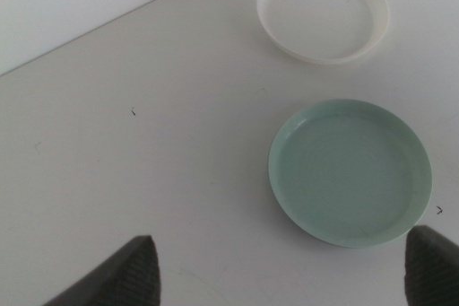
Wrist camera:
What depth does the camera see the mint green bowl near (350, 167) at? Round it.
0.49 m
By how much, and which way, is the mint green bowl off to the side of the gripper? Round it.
right: 0.09 m
